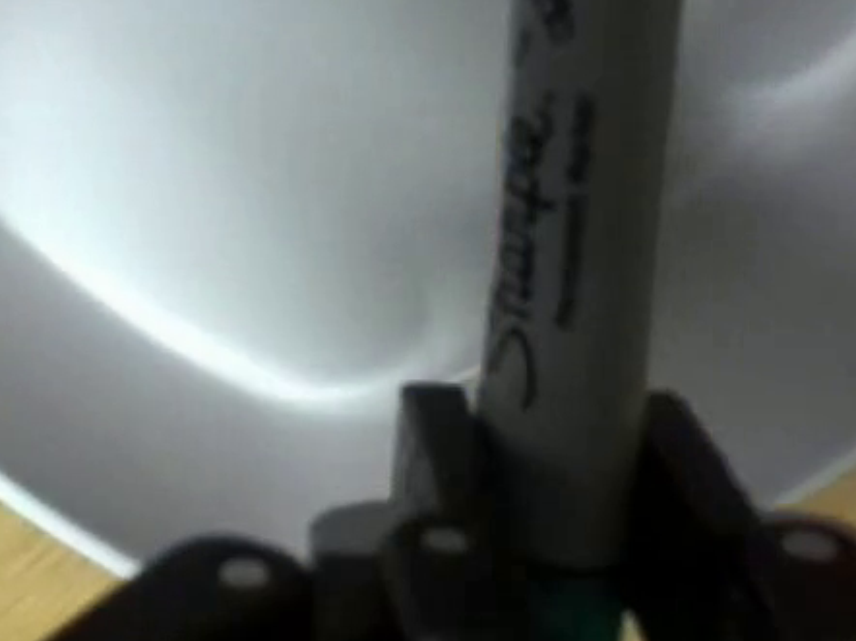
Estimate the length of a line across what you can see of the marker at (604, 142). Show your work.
True span: about 1.6 cm
Opposite edges: (507, 133), (665, 148)
Span in the image = sqrt((665 - 507)^2 + (148 - 133)^2) = 159 px
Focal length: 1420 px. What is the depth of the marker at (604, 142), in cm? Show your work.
Distance = focal length * true span / span in the image = 1420 * 1.6 / 159 = 14.3 cm
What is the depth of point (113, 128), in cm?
25.3
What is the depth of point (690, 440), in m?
0.153
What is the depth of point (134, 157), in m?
0.257
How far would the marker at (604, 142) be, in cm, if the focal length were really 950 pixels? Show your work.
Distance = focal length * true span / span in the image = 950 * 1.6 / 159 = 9.6 cm
